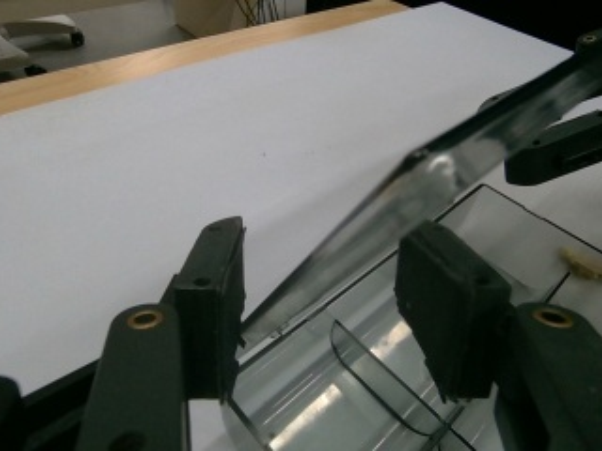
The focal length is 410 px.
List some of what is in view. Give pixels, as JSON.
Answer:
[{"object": "raised clear lid", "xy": [407, 200]}]

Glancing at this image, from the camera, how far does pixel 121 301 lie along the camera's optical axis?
8.00 inches

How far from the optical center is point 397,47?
47.7 cm

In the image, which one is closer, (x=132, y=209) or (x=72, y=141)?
(x=132, y=209)

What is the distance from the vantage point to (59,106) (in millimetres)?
319

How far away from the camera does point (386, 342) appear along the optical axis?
205mm

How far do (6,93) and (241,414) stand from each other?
0.387 meters

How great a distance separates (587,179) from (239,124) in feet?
0.905

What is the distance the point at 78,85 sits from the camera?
378 mm

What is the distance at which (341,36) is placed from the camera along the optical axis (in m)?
0.481

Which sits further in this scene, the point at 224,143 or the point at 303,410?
the point at 224,143

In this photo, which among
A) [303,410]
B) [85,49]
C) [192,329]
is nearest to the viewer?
[192,329]

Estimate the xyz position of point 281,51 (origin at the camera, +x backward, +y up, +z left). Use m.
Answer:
(-0.437, 0.187, 0.022)

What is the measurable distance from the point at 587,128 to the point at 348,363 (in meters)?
0.144

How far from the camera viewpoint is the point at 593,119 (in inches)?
7.04

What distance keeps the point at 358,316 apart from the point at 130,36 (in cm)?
194.5

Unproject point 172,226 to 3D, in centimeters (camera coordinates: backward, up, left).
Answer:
(-24.3, -0.1, 7.8)

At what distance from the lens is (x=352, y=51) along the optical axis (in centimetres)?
45.6
